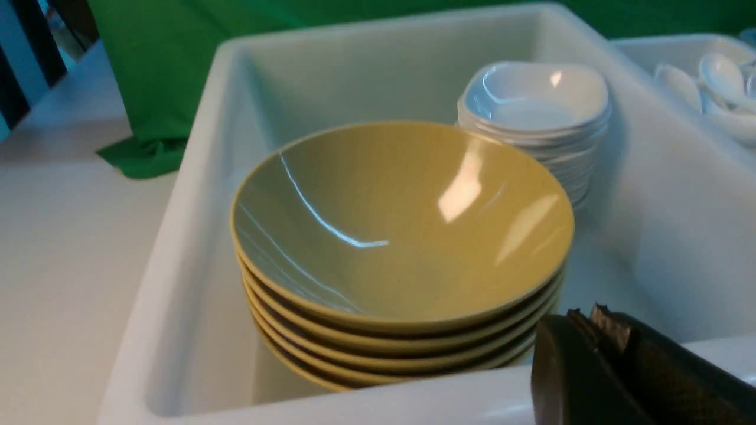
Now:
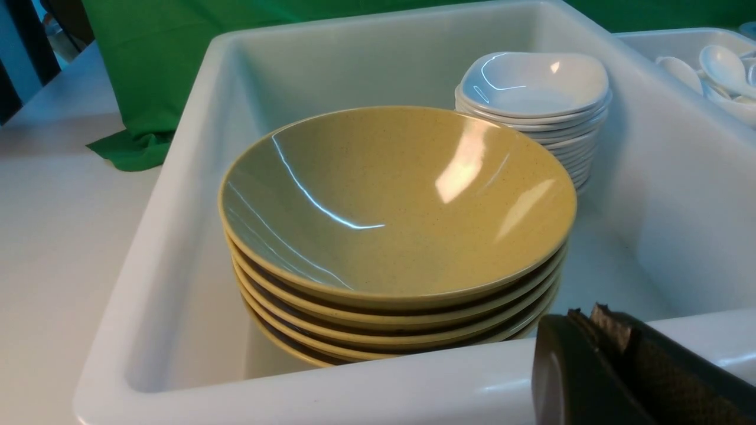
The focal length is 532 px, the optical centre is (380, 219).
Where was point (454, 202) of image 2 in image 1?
[456, 220]
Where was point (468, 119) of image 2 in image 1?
[470, 136]
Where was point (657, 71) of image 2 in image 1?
[656, 86]
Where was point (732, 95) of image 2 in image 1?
[730, 106]
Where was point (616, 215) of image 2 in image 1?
[615, 226]
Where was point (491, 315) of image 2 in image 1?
[491, 337]
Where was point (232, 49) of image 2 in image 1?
[239, 58]
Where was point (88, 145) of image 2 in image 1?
[97, 152]
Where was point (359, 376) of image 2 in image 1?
[366, 407]
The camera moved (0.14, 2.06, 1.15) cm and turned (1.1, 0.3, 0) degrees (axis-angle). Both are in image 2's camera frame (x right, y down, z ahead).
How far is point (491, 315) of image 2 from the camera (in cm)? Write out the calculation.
Match in image 1: (491, 337)
Lens distortion: small
Without the rotation = (491, 337) rotated by (-1.1, -0.3, 0) degrees = (489, 348)
Shift in y = 348 - 315 = 33 px
Pixels from centre = 348 - 219 = 129 px
Depth = (focal length * move down - pixels from centre * move ahead) / shift = (532 * 2.06 - 129 * 1.15) / 33 = (1095.92 - 148.35) / 33 = 947.57 / 33 = 28.7 cm
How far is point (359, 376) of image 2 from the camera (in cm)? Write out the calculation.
Match in image 1: (366, 407)
Lens distortion: small
Without the rotation = (366, 407) rotated by (-1.1, -0.3, 0) degrees = (363, 419)
Shift in y = 419 - 376 = 43 px
Pixels from centre = 419 - 219 = 200 px
Depth = (focal length * move down - pixels from centre * move ahead) / shift = (532 * 2.06 - 200 * 1.15) / 43 = (1095.92 - 230) / 43 = 865.92 / 43 = 20.1 cm
